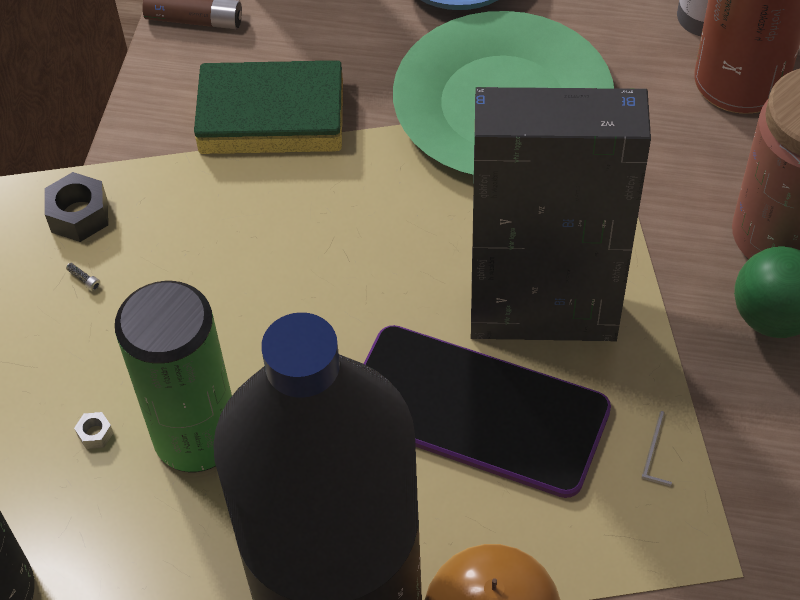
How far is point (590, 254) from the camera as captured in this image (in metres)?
0.883

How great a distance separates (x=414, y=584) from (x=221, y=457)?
0.151m

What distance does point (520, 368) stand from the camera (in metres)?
0.942

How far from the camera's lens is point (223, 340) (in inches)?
38.17

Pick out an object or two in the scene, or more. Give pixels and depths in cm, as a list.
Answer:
- sponge [269, 107]: 104.5 cm
- bolt [84, 277]: 99.2 cm

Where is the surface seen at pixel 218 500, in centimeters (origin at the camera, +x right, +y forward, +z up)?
(-10.8, 90.6, -11.9)

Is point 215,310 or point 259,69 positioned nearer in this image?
point 215,310

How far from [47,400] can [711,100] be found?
49.5 cm

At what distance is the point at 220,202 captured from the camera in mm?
1031

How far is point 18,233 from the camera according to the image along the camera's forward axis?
102.2cm

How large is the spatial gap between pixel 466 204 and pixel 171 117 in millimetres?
222

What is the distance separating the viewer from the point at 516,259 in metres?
0.890

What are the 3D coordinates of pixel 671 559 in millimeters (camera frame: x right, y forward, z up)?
(157, 877, -150)

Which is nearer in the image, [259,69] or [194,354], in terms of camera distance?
[194,354]

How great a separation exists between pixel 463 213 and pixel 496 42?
15.0 cm

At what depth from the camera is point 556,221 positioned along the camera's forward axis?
858 mm

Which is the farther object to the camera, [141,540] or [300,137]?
[300,137]

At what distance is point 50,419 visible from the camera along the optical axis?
0.941m
